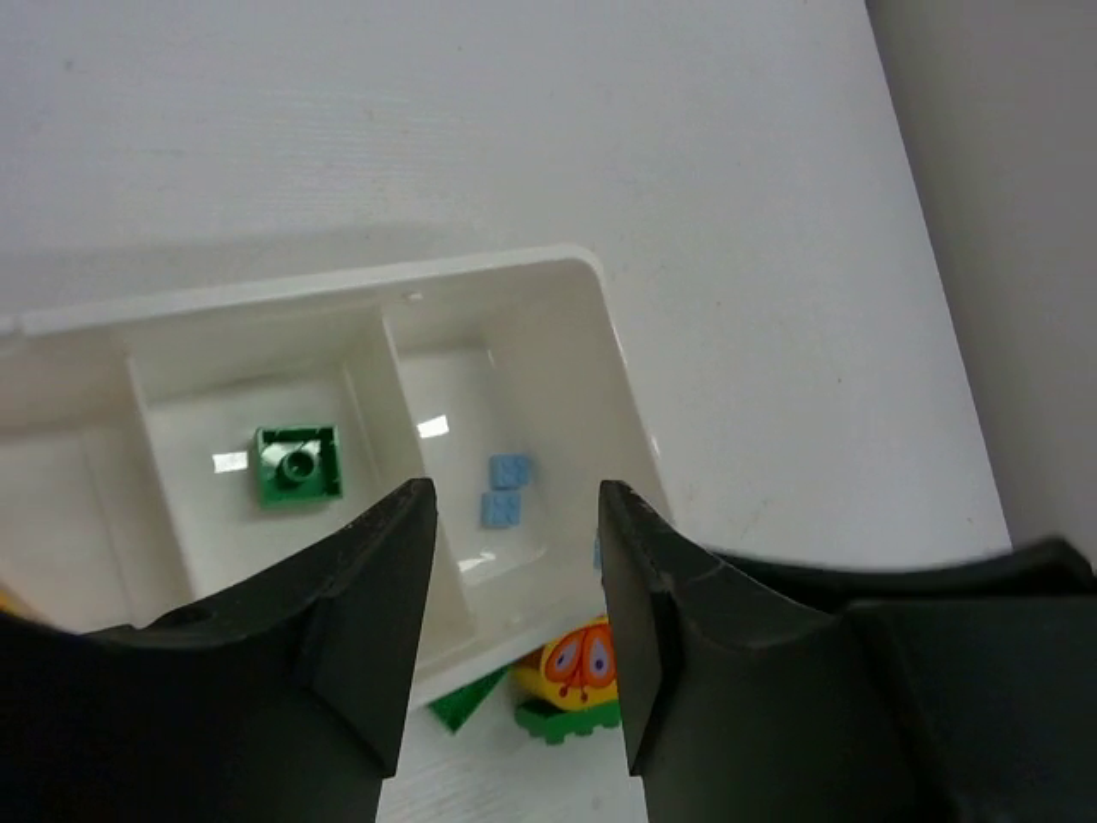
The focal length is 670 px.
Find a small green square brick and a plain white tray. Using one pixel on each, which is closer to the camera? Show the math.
Small green square brick: at (295, 455), depth ≈ 27.4 cm
Plain white tray: at (443, 364), depth ≈ 33.7 cm
Comparison: 27.4 < 33.7
Closer: small green square brick
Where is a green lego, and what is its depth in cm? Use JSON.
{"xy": [545, 720], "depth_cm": 30.2}
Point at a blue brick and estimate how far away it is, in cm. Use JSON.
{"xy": [501, 506], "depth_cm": 32.8}
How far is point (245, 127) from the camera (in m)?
0.31
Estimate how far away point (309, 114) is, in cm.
32.8
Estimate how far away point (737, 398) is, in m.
0.44
